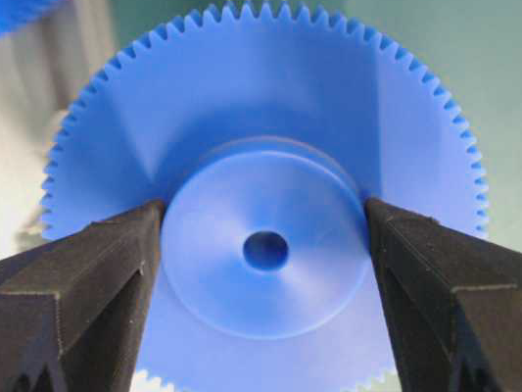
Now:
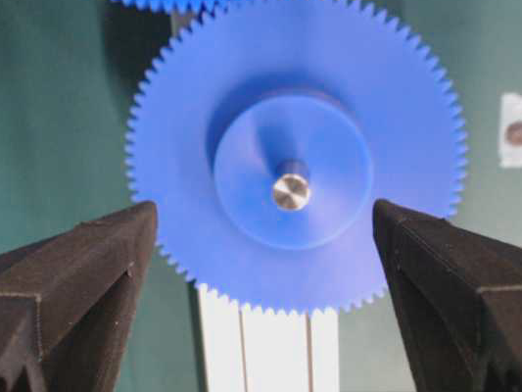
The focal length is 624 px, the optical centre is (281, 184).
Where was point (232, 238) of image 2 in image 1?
hidden
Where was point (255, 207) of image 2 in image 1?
hidden
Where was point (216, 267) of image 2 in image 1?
out of view
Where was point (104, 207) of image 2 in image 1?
out of view
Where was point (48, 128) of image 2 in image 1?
out of view
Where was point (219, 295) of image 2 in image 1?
hidden
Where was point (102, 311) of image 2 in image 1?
on the gripper
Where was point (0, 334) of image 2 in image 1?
on the gripper
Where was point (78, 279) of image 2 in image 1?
on the gripper
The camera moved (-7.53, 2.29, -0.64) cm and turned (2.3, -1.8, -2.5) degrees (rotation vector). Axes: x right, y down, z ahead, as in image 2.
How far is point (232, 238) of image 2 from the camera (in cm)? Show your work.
Match in image 1: hidden, so can't triangulate
Depth by eye: about 23.5 cm
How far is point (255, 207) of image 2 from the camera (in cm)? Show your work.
Match in image 1: hidden, so can't triangulate
Depth by eye: about 22.0 cm
